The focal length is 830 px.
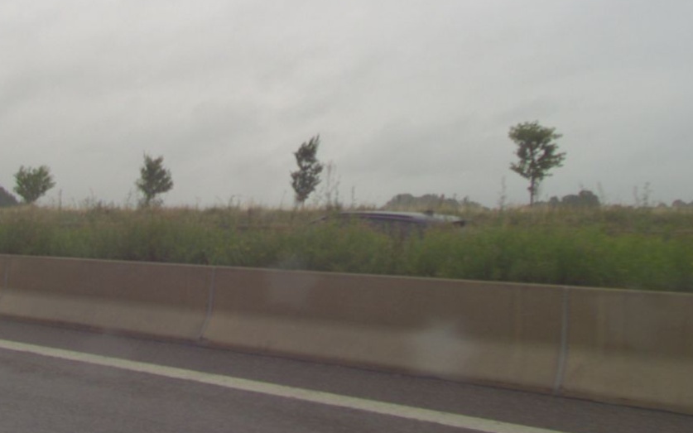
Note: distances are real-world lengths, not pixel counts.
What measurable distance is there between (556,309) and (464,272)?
3.09 ft

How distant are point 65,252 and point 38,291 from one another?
71 centimetres

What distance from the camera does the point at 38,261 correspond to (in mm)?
9990

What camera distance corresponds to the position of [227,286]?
27.5 ft

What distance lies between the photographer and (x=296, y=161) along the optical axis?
37709 millimetres

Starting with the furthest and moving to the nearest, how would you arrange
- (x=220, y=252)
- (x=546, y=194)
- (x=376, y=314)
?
(x=546, y=194) > (x=220, y=252) > (x=376, y=314)

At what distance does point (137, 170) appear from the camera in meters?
42.9

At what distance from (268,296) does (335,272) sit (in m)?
0.72

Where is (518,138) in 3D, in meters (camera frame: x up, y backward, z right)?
(2.84, -32.50, 6.17)

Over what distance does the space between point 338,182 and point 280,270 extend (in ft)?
3.56

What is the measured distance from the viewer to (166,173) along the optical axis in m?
42.7

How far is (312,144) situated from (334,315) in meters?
30.7

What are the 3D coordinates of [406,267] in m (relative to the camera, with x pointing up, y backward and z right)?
(-0.44, -7.88, 0.51)

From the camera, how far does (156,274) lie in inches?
352

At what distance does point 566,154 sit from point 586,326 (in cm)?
2664

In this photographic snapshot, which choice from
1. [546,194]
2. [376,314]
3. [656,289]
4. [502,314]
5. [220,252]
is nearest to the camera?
[656,289]

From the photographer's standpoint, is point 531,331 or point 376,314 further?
point 376,314

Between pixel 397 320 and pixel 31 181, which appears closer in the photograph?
pixel 397 320

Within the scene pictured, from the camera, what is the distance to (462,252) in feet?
25.4

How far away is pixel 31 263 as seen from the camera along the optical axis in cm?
1001

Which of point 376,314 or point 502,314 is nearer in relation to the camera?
point 502,314

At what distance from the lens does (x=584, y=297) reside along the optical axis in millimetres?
6747

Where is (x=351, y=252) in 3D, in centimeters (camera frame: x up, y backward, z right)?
(-33, -816, 2)
